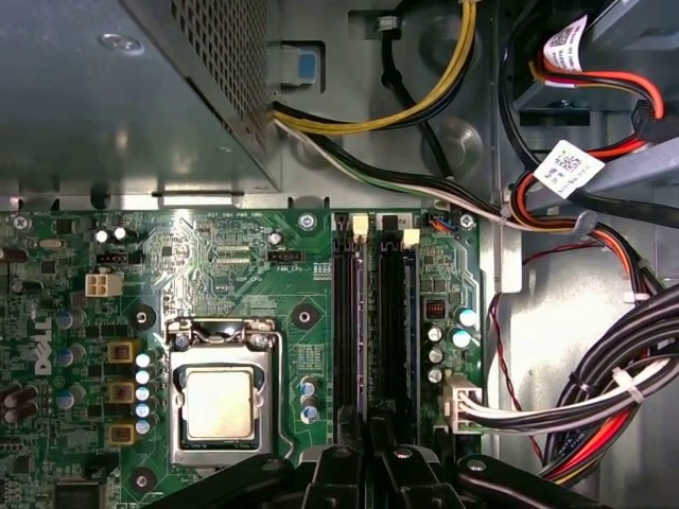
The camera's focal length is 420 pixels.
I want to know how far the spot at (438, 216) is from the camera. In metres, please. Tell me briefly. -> Depth: 0.191m.
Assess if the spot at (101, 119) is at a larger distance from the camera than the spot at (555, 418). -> nope
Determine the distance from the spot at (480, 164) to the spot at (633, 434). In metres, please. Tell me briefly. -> Just about 0.156m.
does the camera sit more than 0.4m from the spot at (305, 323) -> nope
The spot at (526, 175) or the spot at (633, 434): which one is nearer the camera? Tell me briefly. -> The spot at (526, 175), I think.
